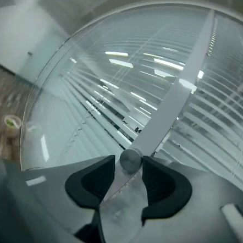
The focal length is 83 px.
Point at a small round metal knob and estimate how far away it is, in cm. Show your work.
Location: (131, 160)
Opposite edges: (123, 151), (139, 168)
Apparent size = √((139 - 123)² + (168 - 151)²) = 23 px
True size ≈ 2.5 cm
Depth = focal length · true size / apparent size = 83 · 2.5 / 23 = 9.0 cm
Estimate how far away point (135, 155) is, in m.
0.084
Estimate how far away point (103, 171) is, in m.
0.057
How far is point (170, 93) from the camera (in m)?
0.104
